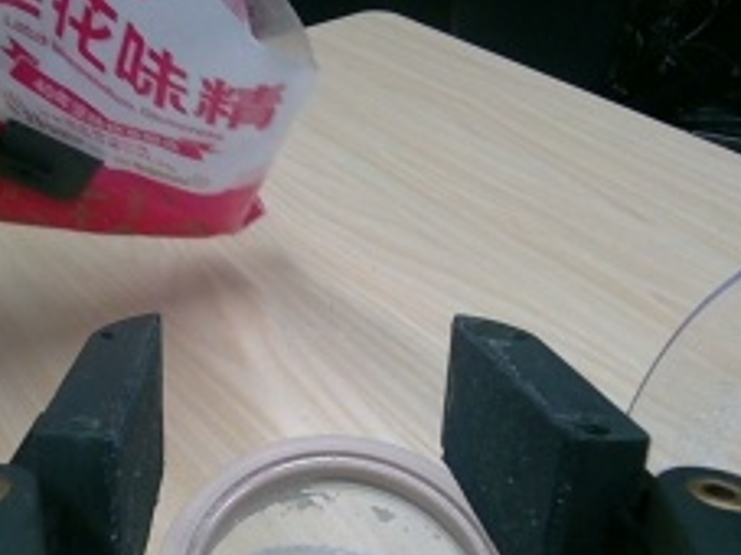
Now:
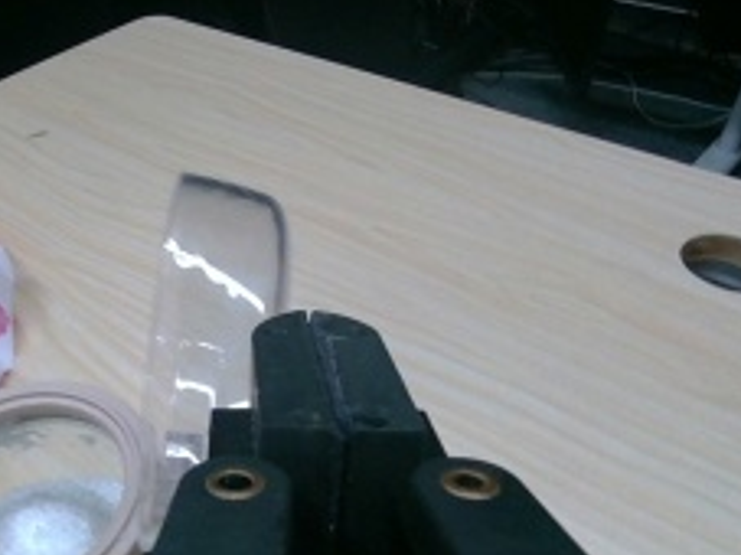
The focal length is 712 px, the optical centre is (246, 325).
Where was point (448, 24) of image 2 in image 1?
[644, 69]
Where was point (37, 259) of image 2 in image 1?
[254, 255]
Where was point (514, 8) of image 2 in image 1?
[720, 62]
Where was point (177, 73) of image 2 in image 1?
[410, 75]
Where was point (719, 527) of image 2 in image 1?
out of view
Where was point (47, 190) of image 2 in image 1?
[266, 180]
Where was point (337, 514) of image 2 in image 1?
on the gripper
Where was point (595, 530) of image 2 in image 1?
out of view
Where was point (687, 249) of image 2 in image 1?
out of view
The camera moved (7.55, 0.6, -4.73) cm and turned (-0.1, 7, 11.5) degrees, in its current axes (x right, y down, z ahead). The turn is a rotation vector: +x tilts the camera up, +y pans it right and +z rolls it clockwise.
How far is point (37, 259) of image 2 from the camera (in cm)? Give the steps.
Match in image 1: (254, 255)
Lens distortion: small
Without the rotation = (254, 255) rotated by (0.1, -7, -11.5) degrees = (153, 262)
Parallax in x = 153 − 37 = 116 px
Pixels from centre = 153 − 246 = -93 px
Depth = (focal length × move right − pixels from centre × move ahead) / parallax = (712 × 7.55 − (-93) × (-4.73)) / 116 = (5375.6 − 439.89) / 116 = 4935.71 / 116 = 42.5 cm
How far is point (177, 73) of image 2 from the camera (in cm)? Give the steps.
Match in image 1: (410, 75)
Lens distortion: small
Without the rotation = (410, 75) rotated by (0.1, -7, -11.5) degrees = (269, 59)
Parallax in x = 269 − 177 = 92 px
Pixels from centre = 269 − 246 = 23 px
Depth = (focal length × move right − pixels from centre × move ahead) / parallax = (712 × 7.55 − 23 × (-4.73)) / 92 = (5375.6 − (-108.79)) / 92 = 5484.39 / 92 = 59.6 cm
